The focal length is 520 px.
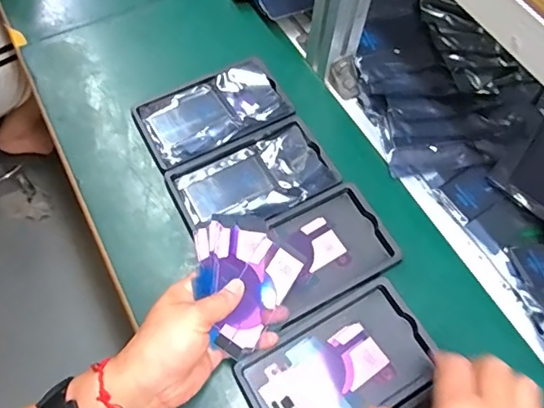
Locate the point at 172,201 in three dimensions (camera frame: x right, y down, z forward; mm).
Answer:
(-100, -3, 513)

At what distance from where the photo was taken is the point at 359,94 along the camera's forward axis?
578 millimetres

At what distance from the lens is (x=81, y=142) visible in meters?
0.54

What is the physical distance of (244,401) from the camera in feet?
1.45

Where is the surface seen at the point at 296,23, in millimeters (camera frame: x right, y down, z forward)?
(29, -219, 612)

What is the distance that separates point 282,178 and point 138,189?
147mm

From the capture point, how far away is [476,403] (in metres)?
0.35

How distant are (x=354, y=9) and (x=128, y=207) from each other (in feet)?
0.98

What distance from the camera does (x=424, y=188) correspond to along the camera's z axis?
21.22 inches

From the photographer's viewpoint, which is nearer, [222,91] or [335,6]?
[335,6]

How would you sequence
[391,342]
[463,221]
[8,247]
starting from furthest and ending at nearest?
1. [8,247]
2. [463,221]
3. [391,342]

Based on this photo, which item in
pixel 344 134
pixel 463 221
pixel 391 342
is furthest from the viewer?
pixel 344 134

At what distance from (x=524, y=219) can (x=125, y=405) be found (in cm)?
40.4

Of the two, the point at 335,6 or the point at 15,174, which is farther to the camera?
the point at 15,174

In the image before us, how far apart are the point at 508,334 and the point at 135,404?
333mm

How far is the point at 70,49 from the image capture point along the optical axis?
0.59m

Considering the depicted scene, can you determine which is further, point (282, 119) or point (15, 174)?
point (15, 174)

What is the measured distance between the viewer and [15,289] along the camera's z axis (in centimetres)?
118.2

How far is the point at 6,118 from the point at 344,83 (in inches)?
34.01

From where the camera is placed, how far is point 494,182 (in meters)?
0.53

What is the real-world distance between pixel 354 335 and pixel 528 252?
0.19 metres

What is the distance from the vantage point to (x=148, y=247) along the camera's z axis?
0.49 m

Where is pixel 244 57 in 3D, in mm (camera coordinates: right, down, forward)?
(-33, -177, 609)
